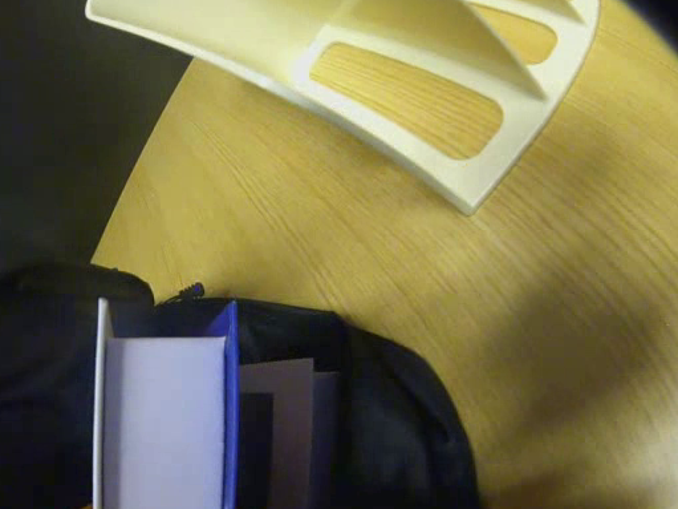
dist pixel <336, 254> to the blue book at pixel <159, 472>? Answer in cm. 19.5 centimeters
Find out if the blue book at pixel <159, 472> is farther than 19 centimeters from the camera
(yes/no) no
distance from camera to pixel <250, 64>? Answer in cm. 29.9 centimeters
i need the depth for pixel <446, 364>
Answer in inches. 7.9 inches
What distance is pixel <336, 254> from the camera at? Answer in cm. 26.8 centimeters
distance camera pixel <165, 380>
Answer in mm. 101 millimeters
